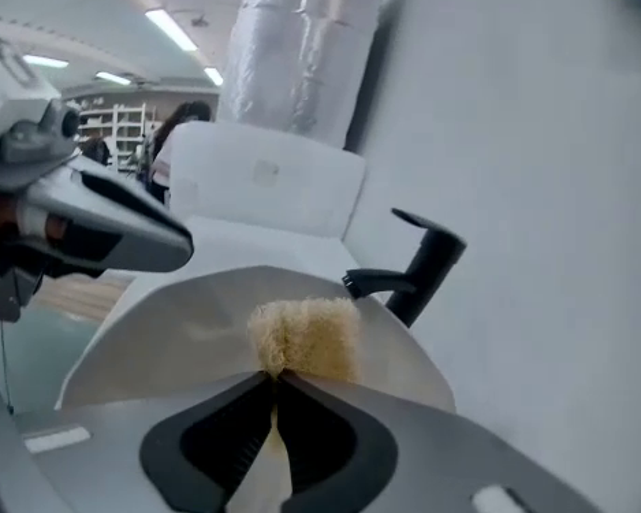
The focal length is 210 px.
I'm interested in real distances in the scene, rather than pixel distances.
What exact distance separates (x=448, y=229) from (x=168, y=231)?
34.5 centimetres

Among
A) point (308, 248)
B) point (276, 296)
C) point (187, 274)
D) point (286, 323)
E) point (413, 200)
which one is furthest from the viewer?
point (308, 248)

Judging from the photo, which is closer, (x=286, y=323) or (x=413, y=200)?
(x=286, y=323)

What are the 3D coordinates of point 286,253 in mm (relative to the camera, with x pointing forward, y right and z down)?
(443, -74, -6)

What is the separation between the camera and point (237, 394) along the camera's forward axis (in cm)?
7.2

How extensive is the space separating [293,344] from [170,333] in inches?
5.51

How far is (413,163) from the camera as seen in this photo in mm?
383

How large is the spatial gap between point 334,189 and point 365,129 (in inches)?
8.87

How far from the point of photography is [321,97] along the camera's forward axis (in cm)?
47.8

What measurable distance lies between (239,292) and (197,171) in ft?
1.350

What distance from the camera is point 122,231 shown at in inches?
2.89

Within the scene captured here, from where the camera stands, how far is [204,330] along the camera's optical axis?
0.179 metres

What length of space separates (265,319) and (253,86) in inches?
23.09

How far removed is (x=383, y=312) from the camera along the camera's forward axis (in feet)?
0.646

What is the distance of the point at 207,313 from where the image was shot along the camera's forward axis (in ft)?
0.607

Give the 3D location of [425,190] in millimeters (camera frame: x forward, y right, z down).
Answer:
(348, 186, -114)

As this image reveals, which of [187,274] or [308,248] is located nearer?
[187,274]

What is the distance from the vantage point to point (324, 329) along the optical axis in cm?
11.5

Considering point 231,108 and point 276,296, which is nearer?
point 276,296

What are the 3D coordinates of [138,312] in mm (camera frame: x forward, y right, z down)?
(141, -168, 52)

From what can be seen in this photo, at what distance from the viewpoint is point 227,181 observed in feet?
1.546

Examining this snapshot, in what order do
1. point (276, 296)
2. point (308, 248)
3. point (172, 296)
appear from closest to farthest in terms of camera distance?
point (172, 296)
point (276, 296)
point (308, 248)

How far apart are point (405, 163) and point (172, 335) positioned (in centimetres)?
48.4
